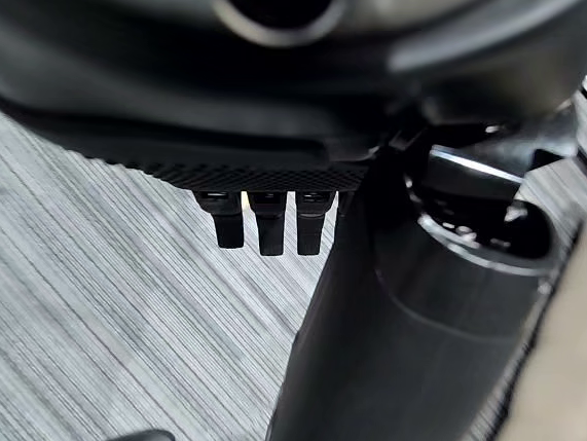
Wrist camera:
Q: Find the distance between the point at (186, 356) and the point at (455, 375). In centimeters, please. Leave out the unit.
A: 64
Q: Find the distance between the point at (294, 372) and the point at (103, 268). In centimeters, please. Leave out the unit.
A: 63
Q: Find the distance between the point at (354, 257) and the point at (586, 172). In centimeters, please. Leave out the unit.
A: 148
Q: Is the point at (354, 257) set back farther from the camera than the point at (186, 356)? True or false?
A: false
